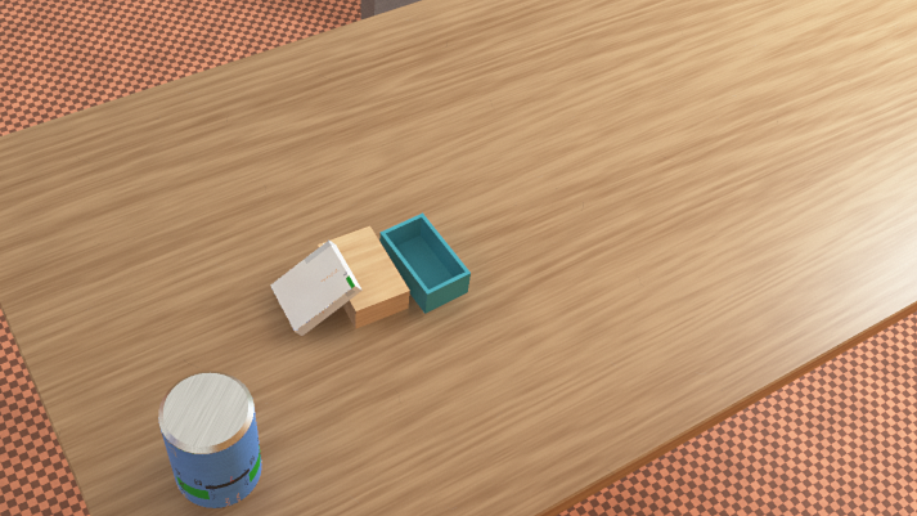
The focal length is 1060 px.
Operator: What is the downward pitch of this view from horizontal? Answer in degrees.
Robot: About 53°
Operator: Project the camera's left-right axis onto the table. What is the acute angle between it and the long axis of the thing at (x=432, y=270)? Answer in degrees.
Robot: About 56°
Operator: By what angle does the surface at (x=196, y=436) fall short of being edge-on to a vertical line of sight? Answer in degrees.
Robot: About 90°
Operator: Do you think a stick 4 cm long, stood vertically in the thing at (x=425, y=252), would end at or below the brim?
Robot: No
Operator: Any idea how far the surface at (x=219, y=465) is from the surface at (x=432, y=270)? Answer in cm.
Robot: About 32 cm
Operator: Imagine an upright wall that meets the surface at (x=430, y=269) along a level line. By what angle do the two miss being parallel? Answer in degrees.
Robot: About 90°
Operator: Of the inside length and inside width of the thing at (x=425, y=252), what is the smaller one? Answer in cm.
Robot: About 4 cm
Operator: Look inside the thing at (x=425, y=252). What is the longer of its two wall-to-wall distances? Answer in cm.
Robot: About 8 cm
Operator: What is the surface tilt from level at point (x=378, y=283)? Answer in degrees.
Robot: About 0°
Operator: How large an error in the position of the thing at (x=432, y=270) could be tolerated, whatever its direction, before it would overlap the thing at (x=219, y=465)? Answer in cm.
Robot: About 21 cm
